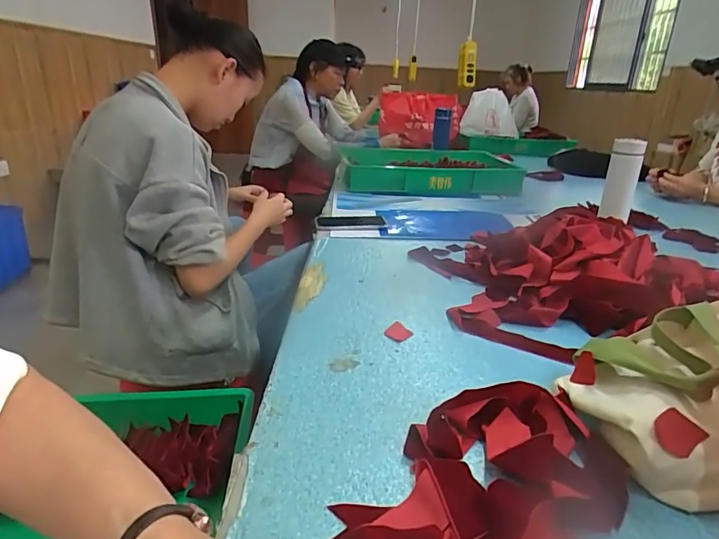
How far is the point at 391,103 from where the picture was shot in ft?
7.80

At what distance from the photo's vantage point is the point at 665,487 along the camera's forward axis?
371 mm

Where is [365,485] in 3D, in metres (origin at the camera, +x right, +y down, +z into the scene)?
(0.005, 0.178, 0.387)

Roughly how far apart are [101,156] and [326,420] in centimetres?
62.2

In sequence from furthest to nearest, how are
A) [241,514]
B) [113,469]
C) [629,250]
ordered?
[629,250] > [241,514] > [113,469]

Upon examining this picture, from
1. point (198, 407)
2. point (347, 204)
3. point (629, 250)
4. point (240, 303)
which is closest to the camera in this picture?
point (629, 250)

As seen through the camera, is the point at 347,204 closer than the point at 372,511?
No

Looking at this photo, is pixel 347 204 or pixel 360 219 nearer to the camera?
pixel 360 219

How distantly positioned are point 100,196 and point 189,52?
0.31 metres

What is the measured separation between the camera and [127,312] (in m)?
0.85

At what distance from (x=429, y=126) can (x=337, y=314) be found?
1931 mm

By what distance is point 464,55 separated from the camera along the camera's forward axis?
1847mm

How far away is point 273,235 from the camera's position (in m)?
2.51

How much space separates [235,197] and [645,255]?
83.8 cm

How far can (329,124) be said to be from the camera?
7.861 feet

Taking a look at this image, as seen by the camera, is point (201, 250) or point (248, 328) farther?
point (248, 328)

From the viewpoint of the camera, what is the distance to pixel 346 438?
1.435 feet

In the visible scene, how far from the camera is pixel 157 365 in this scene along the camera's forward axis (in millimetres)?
886

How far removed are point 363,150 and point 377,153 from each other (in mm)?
124

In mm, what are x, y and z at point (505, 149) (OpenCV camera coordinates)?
(654, -536, 2082)

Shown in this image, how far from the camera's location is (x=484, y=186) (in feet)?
4.57

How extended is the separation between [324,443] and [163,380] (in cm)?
58.7

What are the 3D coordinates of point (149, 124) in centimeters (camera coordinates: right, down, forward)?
(-35.9, -24.9, 82.1)
